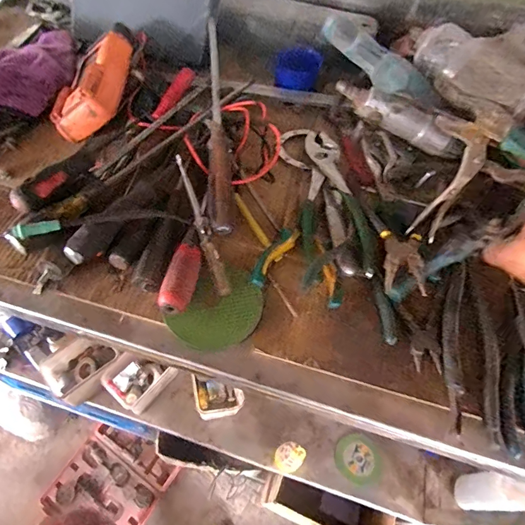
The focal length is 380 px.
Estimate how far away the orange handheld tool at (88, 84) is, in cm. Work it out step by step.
Edge pixels: (129, 30), (61, 136)
True span across the line of sight ≈ 17.1 cm
Span in pixels = sqrt((129 - 61)^2 + (136 - 30)^2) = 126 px
Distance from the camera = focal length * true span / span in pixels = 380 * 17.1 / 126 = 51.6 cm
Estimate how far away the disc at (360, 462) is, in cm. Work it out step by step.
Edge pixels: (358, 433), (358, 485)
True span across the line of sight ≈ 11.4 cm
Span in pixels = 485 - 433 = 52 px
Distance from the camera = focal length * true span / span in pixels = 380 * 11.4 / 52 = 83.3 cm
